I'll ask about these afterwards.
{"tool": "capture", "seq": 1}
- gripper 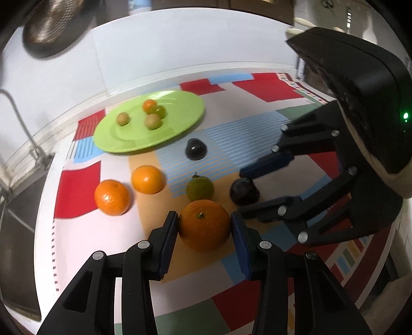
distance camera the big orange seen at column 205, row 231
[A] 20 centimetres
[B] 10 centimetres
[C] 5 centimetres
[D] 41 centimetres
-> B
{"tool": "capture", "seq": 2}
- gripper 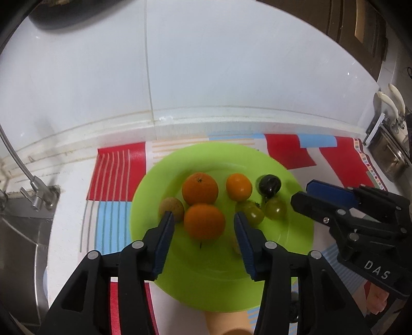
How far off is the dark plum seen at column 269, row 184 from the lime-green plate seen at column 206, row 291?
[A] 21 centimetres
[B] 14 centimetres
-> B
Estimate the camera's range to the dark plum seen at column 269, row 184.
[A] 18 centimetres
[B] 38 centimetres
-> A
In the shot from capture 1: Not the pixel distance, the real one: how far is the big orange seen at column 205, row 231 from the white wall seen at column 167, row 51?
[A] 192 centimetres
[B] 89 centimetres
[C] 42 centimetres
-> C
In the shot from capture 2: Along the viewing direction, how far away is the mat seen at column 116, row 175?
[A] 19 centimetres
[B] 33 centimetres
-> A
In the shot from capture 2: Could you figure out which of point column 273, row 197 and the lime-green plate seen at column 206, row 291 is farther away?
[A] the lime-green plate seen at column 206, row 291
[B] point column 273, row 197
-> B
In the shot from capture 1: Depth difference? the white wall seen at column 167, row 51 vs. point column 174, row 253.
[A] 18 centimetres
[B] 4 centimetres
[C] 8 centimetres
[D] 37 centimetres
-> A
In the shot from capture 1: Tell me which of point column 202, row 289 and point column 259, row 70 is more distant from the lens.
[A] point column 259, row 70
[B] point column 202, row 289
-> A
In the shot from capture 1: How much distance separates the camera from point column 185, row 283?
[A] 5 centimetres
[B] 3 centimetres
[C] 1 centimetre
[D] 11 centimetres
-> D
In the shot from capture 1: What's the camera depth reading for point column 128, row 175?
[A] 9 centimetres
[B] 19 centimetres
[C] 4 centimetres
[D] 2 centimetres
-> B
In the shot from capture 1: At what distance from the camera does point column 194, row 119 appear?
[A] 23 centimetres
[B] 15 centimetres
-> A
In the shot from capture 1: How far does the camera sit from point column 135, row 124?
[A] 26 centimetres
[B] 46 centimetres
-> A
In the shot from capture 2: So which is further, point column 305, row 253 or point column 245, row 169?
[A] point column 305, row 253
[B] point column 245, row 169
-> B
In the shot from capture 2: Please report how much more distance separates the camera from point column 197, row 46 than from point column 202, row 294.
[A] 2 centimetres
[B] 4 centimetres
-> B
